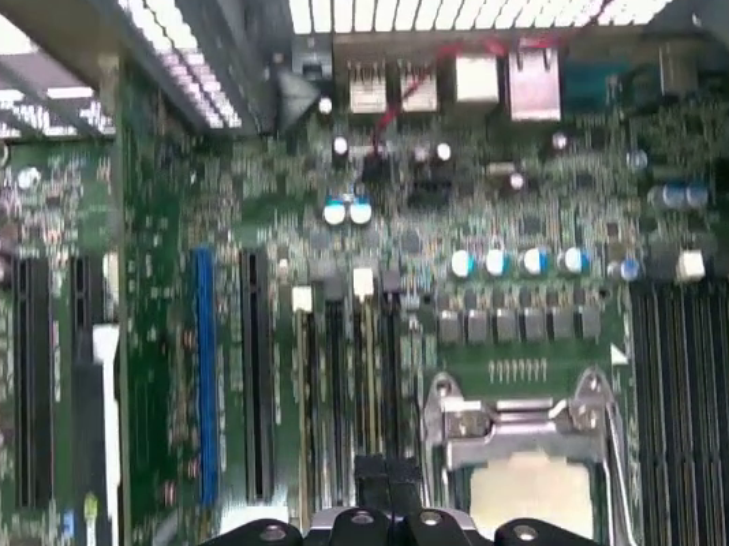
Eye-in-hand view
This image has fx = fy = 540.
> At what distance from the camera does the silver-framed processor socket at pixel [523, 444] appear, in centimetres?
19
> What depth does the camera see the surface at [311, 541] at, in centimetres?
11
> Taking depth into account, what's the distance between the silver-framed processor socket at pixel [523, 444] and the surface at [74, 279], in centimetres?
17
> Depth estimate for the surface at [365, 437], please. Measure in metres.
0.20
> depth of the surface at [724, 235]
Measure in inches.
8
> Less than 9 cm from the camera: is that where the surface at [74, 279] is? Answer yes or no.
no
